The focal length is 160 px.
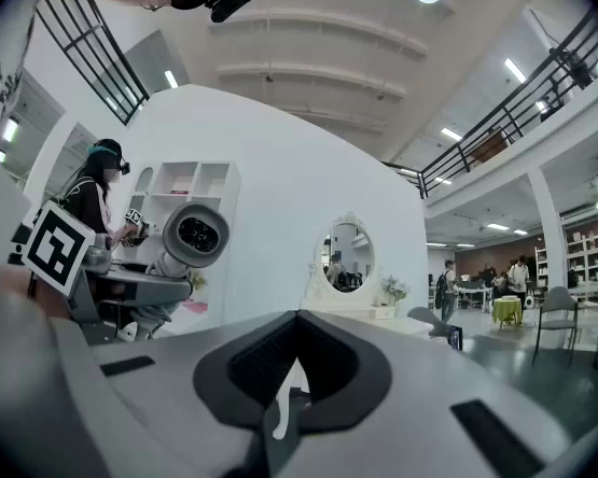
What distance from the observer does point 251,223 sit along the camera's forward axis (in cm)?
125.2

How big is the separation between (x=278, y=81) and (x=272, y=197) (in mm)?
4201

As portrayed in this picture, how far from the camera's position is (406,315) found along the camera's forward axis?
120.6 cm

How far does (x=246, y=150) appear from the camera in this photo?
135.2 cm

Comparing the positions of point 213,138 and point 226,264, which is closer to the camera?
point 226,264

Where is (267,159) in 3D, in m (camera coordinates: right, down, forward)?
(-0.281, -0.713, 1.352)

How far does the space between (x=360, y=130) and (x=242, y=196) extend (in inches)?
196.86

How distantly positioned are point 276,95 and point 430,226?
5.42 meters

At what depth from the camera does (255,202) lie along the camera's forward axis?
4.202 ft

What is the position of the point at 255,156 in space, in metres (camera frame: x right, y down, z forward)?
(-0.394, -0.751, 1.349)

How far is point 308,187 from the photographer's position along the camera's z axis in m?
1.33

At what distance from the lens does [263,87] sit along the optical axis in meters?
3.28

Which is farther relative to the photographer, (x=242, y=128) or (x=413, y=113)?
(x=413, y=113)

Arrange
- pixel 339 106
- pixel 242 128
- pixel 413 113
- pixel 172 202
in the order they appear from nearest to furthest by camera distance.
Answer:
pixel 172 202, pixel 242 128, pixel 413 113, pixel 339 106

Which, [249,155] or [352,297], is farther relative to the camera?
[249,155]

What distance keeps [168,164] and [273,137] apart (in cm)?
98.1

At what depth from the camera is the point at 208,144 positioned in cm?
132.7

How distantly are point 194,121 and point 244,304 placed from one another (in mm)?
1967

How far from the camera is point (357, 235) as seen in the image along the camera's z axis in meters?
1.31

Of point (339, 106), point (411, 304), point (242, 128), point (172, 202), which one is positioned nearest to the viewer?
point (172, 202)

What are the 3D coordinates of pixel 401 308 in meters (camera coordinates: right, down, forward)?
(0.865, 0.598, 1.212)

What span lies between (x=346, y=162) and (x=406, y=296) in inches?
50.34

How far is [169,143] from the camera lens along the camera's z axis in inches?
50.56
